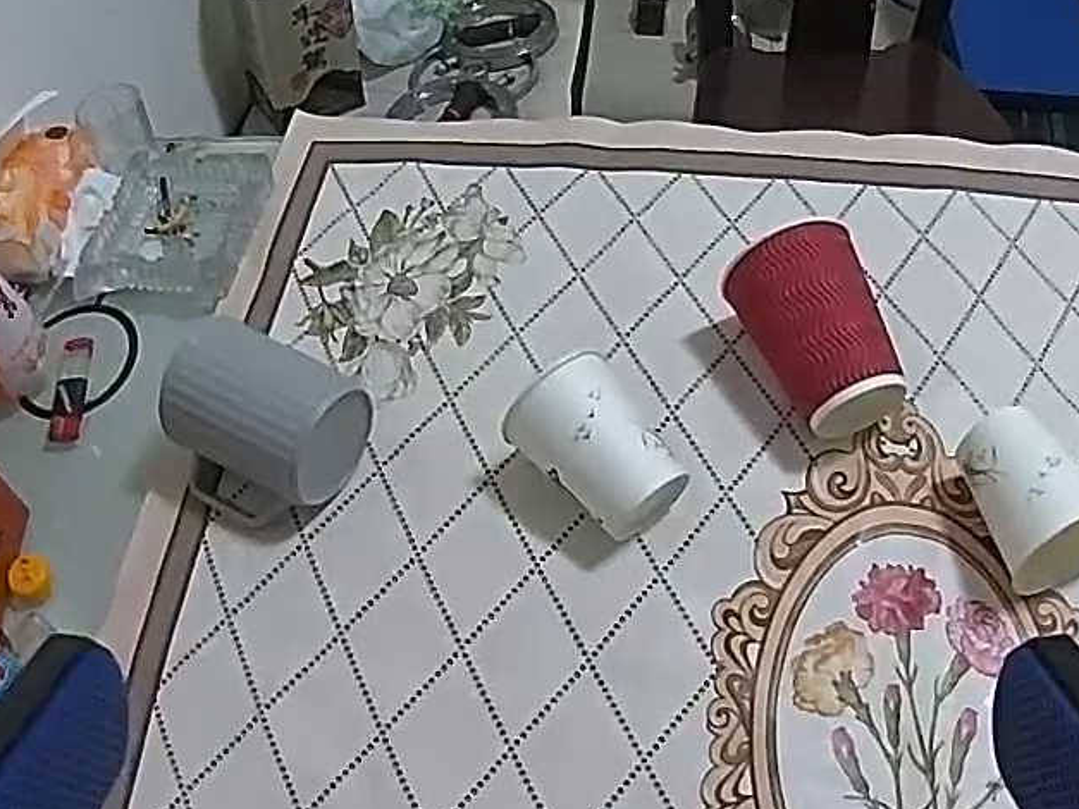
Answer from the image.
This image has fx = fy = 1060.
> Which of the red ribbed cup at [799, 288] or the white paper cup at [579, 427] survives longer if the picture is cropped downward from its top?
The white paper cup
> If I poke the left side of the white paper cup at [579, 427], as seen in the image, does it move closer to the grey cup at [253, 403]?
No
> Suppose the red ribbed cup at [799, 288] stays put and the white paper cup at [579, 427] gets nudged toward it. Seen from the camera, does the white paper cup at [579, 427] slide right or left?
Right
> Want the red ribbed cup at [799, 288] closer to the image centre? Push it from which side, left or right?
Right
